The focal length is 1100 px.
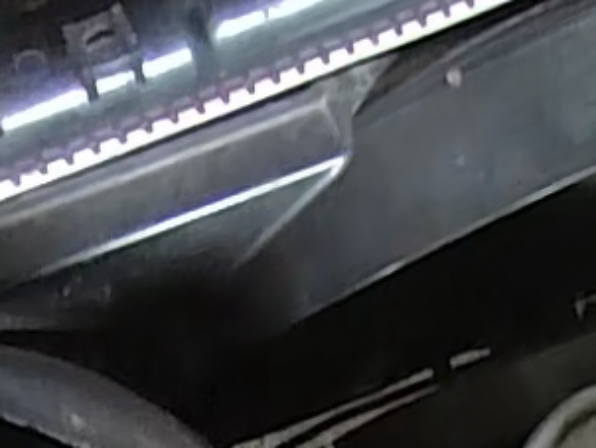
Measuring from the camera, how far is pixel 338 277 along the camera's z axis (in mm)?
417

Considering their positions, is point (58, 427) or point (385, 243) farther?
point (385, 243)

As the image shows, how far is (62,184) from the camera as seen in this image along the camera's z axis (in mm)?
399

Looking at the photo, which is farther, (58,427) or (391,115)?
(391,115)

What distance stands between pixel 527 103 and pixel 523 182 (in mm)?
31

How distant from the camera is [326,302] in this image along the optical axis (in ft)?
1.380

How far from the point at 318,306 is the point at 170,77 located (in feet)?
0.342

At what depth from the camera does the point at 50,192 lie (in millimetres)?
398

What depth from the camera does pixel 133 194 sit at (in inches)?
16.11

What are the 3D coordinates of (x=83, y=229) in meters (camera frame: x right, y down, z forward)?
(-0.079, 0.002, 0.407)

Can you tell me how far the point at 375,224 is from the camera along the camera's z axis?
41.3 centimetres

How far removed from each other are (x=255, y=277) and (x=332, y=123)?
0.066m

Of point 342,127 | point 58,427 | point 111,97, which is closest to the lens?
point 58,427

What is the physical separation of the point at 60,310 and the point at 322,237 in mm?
103

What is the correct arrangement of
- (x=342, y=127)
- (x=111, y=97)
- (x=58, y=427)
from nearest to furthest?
(x=58, y=427), (x=111, y=97), (x=342, y=127)

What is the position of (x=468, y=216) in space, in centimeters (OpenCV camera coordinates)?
(6.2, -0.3, 40.2)

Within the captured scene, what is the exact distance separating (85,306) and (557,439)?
181 millimetres

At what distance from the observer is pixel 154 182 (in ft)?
1.348

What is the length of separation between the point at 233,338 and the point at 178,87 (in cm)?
10.2

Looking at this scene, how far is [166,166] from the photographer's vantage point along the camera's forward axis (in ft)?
1.349

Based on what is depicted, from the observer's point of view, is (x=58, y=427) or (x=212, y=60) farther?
(x=212, y=60)

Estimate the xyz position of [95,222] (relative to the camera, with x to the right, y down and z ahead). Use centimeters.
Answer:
(-7.5, -0.1, 40.8)

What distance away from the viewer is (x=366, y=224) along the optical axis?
41.4 centimetres
